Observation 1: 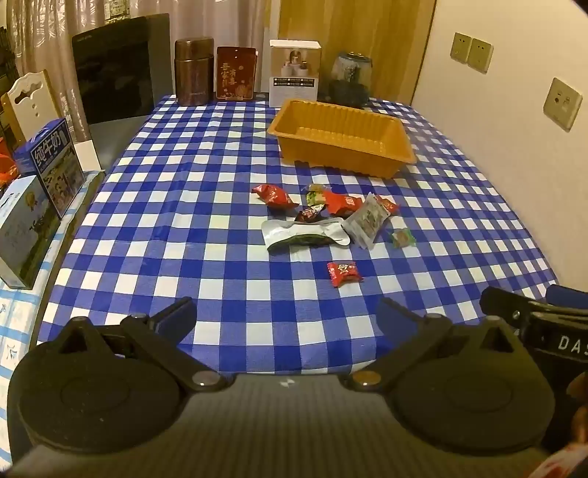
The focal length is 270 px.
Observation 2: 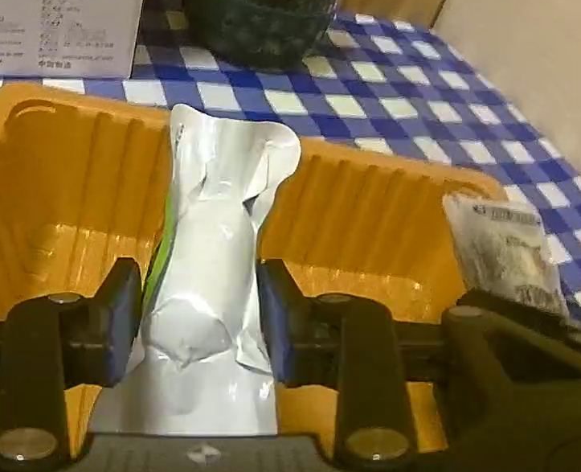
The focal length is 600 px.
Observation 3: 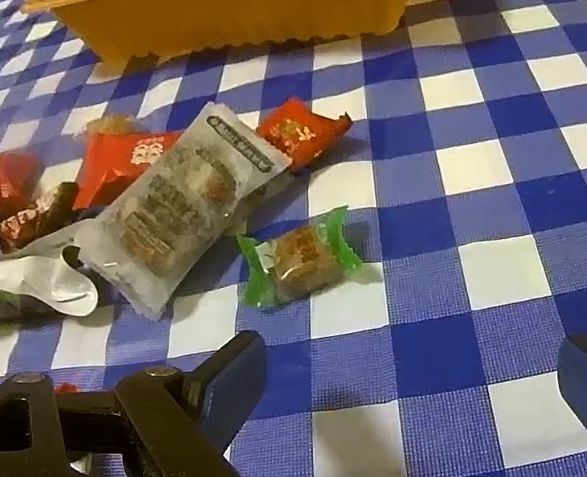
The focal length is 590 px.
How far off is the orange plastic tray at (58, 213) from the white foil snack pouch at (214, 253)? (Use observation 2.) About 0.169 meters
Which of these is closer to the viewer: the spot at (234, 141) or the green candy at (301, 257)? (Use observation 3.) The green candy at (301, 257)
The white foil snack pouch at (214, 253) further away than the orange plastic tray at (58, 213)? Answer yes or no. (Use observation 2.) No
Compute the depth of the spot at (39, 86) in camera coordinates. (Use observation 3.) About 0.416 meters
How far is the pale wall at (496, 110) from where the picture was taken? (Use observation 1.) About 0.491 meters
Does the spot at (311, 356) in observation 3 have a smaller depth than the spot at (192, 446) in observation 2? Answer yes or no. No
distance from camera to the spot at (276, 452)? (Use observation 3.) About 0.179 meters
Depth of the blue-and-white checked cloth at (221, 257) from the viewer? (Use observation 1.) About 0.342 meters
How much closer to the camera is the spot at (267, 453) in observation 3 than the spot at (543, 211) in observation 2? 0.280 meters
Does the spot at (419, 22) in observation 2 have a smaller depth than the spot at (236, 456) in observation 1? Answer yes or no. No
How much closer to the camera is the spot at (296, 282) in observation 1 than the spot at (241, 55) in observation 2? 0.125 meters
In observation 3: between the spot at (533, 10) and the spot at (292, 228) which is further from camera The spot at (533, 10)
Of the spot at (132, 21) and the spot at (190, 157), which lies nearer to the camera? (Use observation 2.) The spot at (190, 157)
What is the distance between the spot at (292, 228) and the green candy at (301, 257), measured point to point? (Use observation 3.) About 0.032 meters
